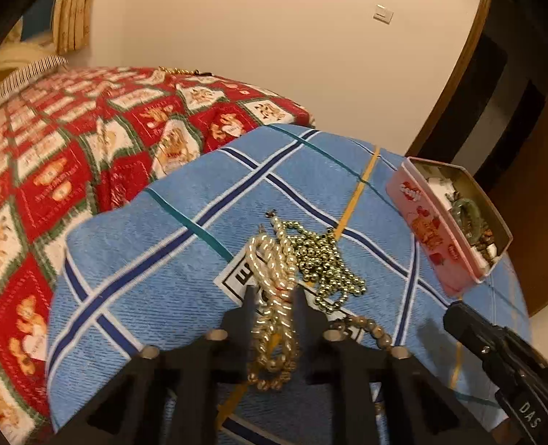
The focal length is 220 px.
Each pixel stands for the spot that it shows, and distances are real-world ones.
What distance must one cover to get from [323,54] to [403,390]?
4.254 feet

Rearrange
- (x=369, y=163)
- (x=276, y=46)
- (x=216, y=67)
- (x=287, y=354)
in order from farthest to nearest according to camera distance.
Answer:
(x=216, y=67)
(x=276, y=46)
(x=369, y=163)
(x=287, y=354)

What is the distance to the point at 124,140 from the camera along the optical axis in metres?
0.178

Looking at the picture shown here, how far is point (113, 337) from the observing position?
0.229ft

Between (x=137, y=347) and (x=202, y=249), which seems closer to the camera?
(x=137, y=347)

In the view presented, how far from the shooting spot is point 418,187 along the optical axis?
0.601 feet

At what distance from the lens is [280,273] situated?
12.4 cm

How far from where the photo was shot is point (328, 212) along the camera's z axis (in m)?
0.176

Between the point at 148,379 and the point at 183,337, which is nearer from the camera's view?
the point at 148,379

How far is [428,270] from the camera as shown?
0.169 meters

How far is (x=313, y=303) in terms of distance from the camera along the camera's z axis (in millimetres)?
128

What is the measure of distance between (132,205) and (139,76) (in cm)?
47.8

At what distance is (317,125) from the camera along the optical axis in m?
1.216

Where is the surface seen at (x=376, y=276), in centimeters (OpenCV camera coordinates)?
(7.6, 3.9, 15.0)

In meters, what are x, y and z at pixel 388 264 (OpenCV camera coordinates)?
(0.091, 0.032, 0.160)

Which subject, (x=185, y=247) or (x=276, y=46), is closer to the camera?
(x=185, y=247)

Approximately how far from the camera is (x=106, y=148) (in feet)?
0.533

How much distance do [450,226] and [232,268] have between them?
0.610ft

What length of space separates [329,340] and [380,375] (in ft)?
0.081

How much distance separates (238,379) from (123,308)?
61 millimetres

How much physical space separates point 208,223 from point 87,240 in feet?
0.244

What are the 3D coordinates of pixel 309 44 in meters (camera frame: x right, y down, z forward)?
(0.189, -0.947, 0.897)

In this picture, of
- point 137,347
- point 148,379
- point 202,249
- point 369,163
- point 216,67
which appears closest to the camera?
point 148,379
